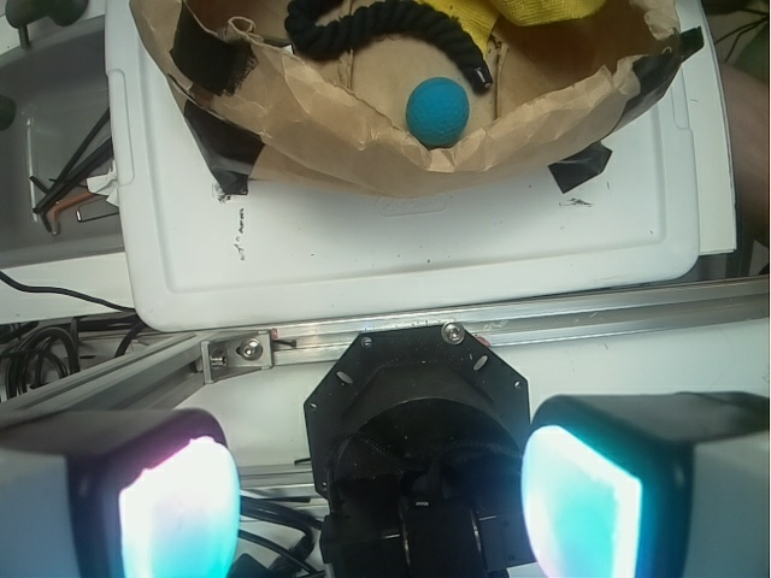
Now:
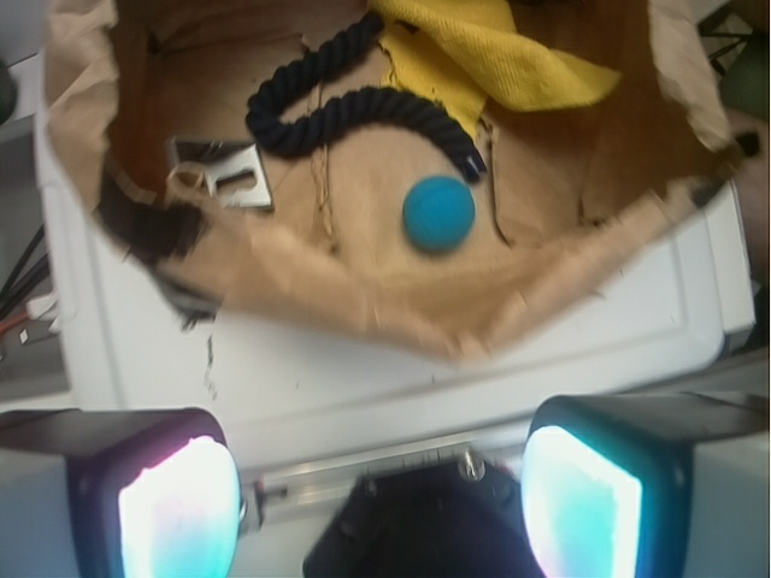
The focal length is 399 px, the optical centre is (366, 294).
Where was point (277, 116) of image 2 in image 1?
[312, 21]
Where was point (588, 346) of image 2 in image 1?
[569, 245]
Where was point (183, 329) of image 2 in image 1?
[221, 199]
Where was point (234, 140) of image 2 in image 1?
[274, 38]
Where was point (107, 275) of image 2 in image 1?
[158, 152]
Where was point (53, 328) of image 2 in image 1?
[110, 199]
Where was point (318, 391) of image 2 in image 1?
[329, 261]
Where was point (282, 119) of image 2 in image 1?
[316, 24]
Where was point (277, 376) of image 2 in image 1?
[296, 245]
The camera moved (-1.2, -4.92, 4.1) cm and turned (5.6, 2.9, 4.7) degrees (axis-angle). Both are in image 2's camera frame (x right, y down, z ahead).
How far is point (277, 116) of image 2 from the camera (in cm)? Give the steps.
In image 1: (312, 21)
Lens distortion: too large to triangulate
Depth by eye ≈ 24.9 cm
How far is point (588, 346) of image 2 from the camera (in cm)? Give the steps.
In image 1: (569, 245)
Lens distortion: small
With the camera's turn undone = (569, 245) rotated by (-5.6, -2.9, -4.7) degrees = (540, 270)
Shift in y = 270 - 346 = -76 px
Pixels from centre = 270 - 294 = -24 px
Depth = (focal length * move down - pixels from centre * move ahead) / shift = (399 * (-4.92) - (-24) * 4.1) / (-76) = (-1963.08 - (-98.4)) / (-76) = -1864.68 / (-76) = 24.5 cm
